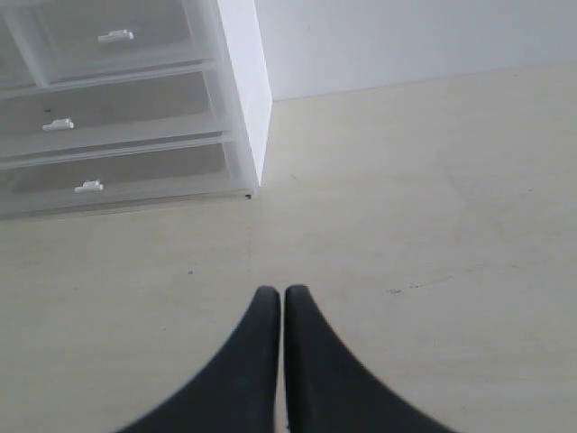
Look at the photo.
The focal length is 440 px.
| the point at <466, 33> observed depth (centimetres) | 59.9 |
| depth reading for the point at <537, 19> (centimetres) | 58.5 |
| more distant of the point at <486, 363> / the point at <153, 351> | point at <153, 351> |
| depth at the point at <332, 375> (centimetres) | 7.5 |
